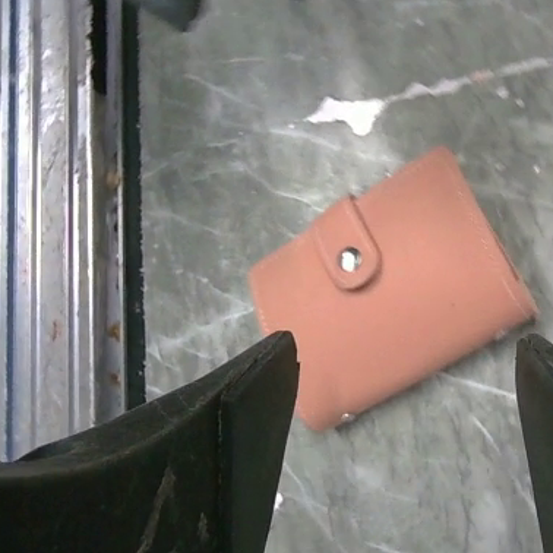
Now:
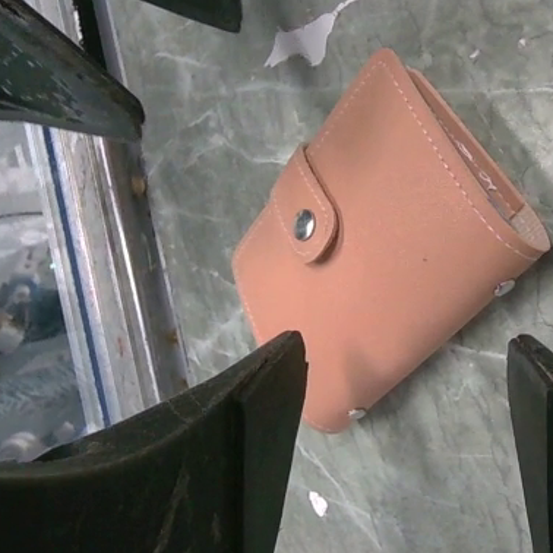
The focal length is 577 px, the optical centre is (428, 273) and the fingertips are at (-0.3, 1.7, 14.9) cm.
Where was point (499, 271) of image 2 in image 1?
[508, 322]
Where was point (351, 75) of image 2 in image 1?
[391, 151]
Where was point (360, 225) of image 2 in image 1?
[399, 269]
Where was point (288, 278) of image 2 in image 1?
[320, 298]
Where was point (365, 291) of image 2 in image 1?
[393, 320]
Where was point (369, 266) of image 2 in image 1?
[401, 301]
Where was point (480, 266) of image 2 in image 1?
[494, 316]
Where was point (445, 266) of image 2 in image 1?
[467, 312]
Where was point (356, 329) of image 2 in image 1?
[376, 348]
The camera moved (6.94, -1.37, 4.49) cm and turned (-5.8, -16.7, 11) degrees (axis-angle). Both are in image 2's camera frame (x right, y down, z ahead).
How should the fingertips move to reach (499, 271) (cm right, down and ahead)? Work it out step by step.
In image 1: (508, 322)
Lens distortion: small
Corrected for the turn = (508, 322) rotated by (5.8, 16.7, -11) degrees = (694, 230)
Shift in x = 694 - 499 = 195 px
Pixels from centre = 694 - 428 = 266 px
Depth = (focal length * move right - pixels from centre * move ahead) / shift = (577 * 6.94 - 266 * 4.49) / 195 = (4004.38 - 1194.34) / 195 = 2810.04 / 195 = 14.4 cm
Right of the camera = (x - centre x) * depth / focal length = (499 - 428) * 14.4 / 577 = 1.8 cm
Down from the camera = (y - centre y) * depth / focal length = (271 - 273) * 14.4 / 577 = 0.0 cm
From the fingertips = (right, down, depth) - fingertips = (1.8, 0.0, 14.4) - (-0.3, 1.7, 14.9) = (2.1, -1.7, -0.5) cm
Between the fingers? maybe
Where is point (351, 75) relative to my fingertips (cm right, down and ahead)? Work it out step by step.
In image 1: (391, 151)
Lens distortion: small
Corrected for the turn = (391, 151) rotated by (5.8, 16.7, -11) degrees = (532, 79)
Shift in x = 532 - 351 = 181 px
Pixels from centre = 532 - 428 = 104 px
Depth = (focal length * move right - pixels from centre * move ahead) / shift = (577 * 6.94 - 104 * 4.49) / 181 = (4004.38 - 466.96) / 181 = 3537.42 / 181 = 19.5 cm
Right of the camera = (x - centre x) * depth / focal length = (351 - 428) * 19.5 / 577 = -2.6 cm
Down from the camera = (y - centre y) * depth / focal length = (75 - 273) * 19.5 / 577 = -6.7 cm
From the fingertips = (right, down, depth) - fingertips = (-2.6, -6.7, 19.5) - (-0.3, 1.7, 14.9) = (-2.3, -8.4, 4.6) cm
Between the fingers? no
